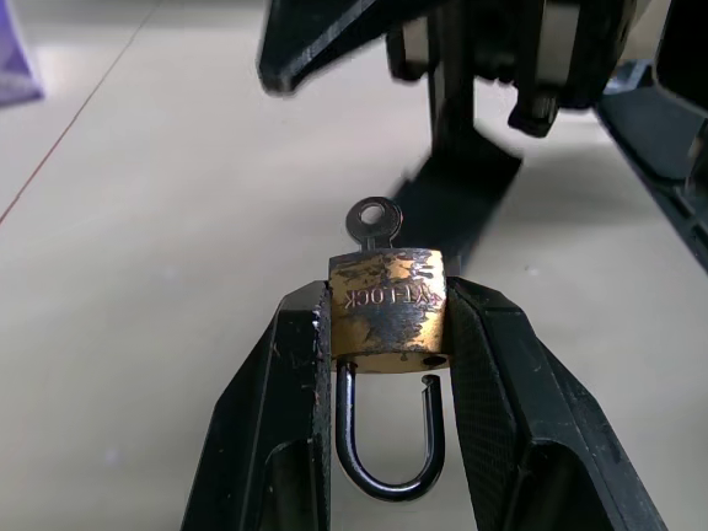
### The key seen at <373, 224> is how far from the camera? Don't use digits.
eleven centimetres

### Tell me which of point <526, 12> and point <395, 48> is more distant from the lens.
point <395, 48>

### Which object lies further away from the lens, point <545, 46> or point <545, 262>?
point <545, 262>

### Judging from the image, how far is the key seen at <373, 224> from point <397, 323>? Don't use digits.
three centimetres

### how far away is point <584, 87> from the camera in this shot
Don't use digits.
twelve centimetres

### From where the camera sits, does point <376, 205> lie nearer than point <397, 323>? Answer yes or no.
no

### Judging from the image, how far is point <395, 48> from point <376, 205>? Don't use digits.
five centimetres

